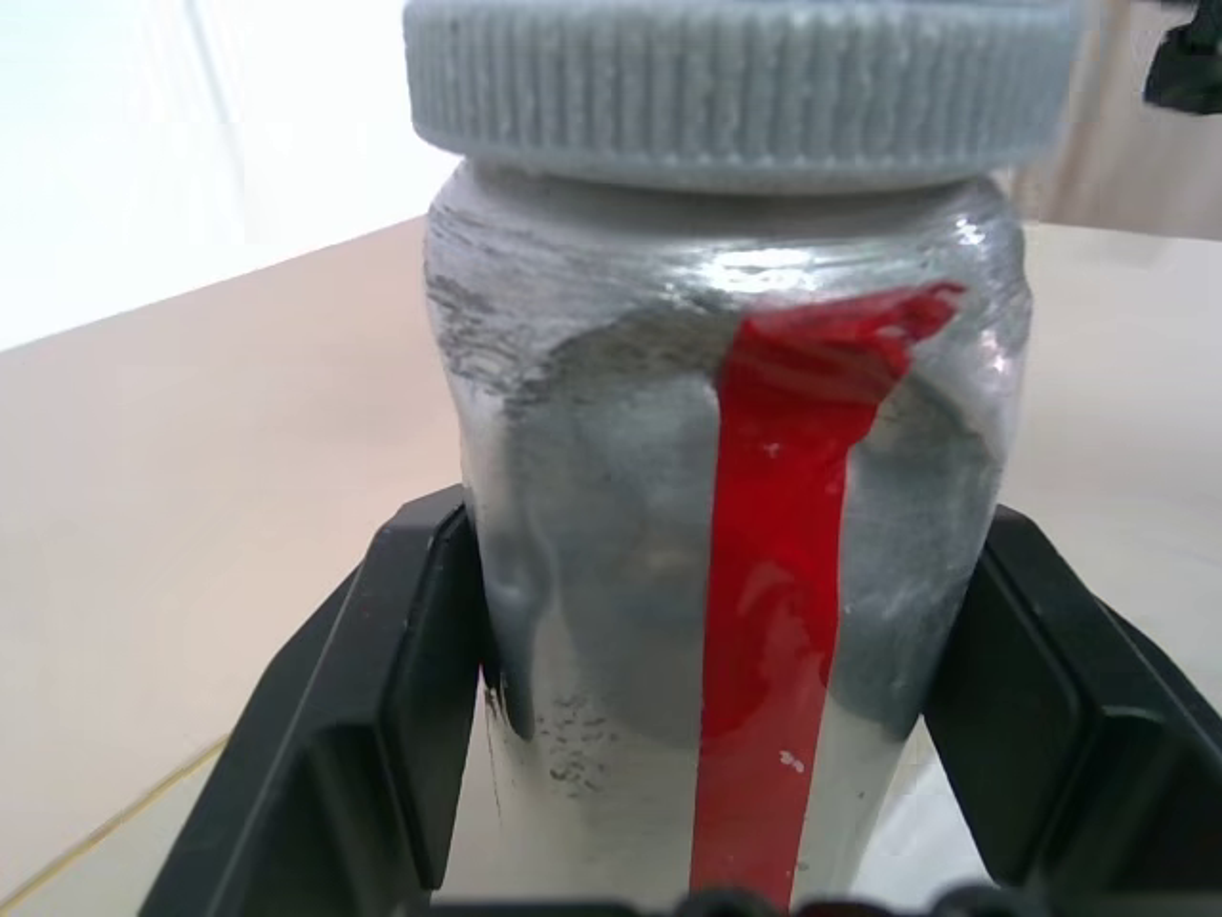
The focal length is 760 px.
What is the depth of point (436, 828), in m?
0.072
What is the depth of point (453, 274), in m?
0.062
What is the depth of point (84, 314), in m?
0.520
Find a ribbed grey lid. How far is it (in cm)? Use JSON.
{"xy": [734, 85], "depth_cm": 5.2}
